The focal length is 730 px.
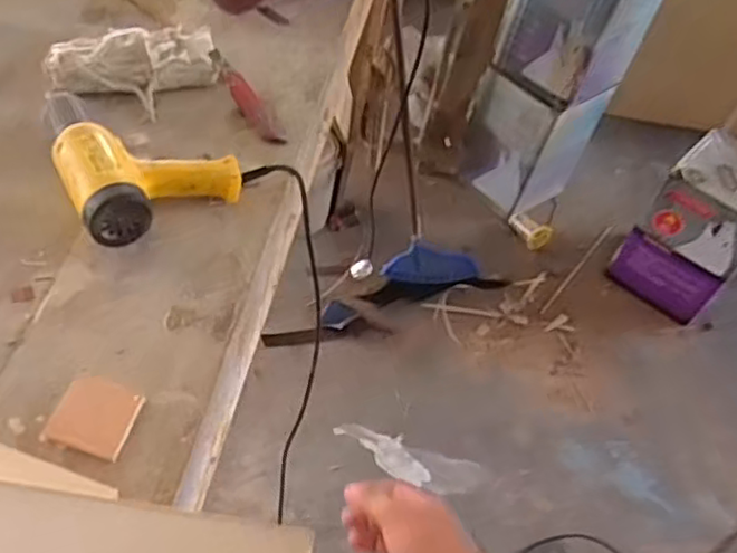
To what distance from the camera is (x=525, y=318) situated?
185.7cm

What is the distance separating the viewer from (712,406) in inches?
70.97

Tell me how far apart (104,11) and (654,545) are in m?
1.44

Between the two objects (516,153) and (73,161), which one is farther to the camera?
(516,153)

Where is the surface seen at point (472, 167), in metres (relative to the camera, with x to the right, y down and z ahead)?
(0.272, -0.296, 2.129)

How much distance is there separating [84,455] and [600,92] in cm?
156.8

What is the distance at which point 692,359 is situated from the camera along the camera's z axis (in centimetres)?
187.7

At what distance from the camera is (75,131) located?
778mm

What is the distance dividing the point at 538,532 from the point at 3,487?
1215mm

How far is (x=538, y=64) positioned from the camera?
1863 mm

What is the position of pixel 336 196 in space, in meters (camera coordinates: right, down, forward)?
(-0.092, -0.206, 1.938)

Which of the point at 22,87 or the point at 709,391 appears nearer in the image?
the point at 22,87

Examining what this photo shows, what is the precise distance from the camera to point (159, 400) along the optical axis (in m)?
0.65

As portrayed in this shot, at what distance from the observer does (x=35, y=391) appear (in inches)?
25.09

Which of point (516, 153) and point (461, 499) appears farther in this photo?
point (516, 153)

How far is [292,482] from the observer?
56.40 inches

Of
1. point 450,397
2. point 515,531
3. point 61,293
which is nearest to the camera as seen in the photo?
point 61,293

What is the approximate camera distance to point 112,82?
2.988 feet

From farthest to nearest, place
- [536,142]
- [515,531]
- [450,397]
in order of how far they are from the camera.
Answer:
[536,142], [450,397], [515,531]

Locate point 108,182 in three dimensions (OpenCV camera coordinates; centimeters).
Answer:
(-26.7, -9.7, 72.6)

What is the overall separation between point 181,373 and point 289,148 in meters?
0.34

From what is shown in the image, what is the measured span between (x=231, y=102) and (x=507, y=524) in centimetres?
101.1

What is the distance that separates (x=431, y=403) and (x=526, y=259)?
1.740ft
